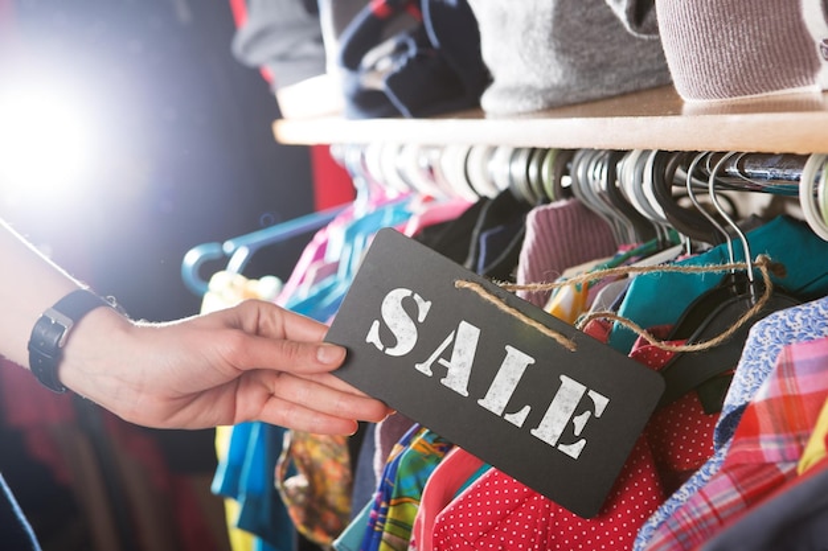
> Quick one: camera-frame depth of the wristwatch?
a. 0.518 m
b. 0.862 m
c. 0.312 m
b. 0.862 m
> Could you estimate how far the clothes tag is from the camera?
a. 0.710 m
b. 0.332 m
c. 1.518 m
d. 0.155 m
a. 0.710 m
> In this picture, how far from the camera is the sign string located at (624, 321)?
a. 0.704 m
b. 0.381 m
a. 0.704 m
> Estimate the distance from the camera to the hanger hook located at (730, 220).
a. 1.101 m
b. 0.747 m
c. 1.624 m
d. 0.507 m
b. 0.747 m
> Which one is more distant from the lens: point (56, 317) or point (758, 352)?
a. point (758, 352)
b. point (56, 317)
b. point (56, 317)
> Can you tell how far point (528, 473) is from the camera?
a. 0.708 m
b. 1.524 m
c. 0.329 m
a. 0.708 m
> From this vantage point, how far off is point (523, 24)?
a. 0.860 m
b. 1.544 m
a. 0.860 m
